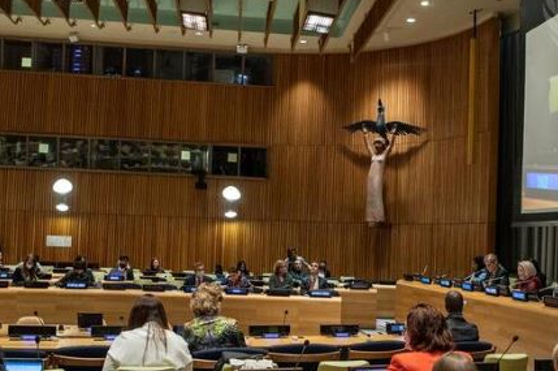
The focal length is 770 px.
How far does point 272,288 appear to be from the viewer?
12.8 metres

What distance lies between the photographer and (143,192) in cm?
2038

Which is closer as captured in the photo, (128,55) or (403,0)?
(403,0)

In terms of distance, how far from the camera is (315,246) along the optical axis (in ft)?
66.3

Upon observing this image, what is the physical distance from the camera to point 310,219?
66.7 ft

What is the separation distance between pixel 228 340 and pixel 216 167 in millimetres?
14515

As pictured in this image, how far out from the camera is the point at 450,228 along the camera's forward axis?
17556mm

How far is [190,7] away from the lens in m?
16.3

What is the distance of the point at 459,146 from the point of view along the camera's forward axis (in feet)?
57.4

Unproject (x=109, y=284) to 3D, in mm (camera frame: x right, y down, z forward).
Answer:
(-2635, 1544, 12295)

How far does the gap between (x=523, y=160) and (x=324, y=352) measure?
7.89 meters

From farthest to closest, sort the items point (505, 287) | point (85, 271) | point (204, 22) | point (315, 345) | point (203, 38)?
point (203, 38), point (204, 22), point (85, 271), point (505, 287), point (315, 345)

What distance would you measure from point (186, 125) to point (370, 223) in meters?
5.52

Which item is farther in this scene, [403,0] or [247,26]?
[247,26]

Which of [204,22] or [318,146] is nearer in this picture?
[204,22]

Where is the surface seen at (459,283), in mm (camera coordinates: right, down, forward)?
(3086, 1666, 13055)

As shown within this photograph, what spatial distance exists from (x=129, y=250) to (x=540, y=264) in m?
10.4

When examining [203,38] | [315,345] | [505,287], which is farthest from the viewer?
[203,38]

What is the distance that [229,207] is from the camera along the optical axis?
20378mm

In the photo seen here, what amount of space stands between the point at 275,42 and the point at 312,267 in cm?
729

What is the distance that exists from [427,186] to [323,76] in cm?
443

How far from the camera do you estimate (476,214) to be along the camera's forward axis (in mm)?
16652

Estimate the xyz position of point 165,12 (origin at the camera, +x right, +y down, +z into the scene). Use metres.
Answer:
(-2.82, -4.33, 19.48)
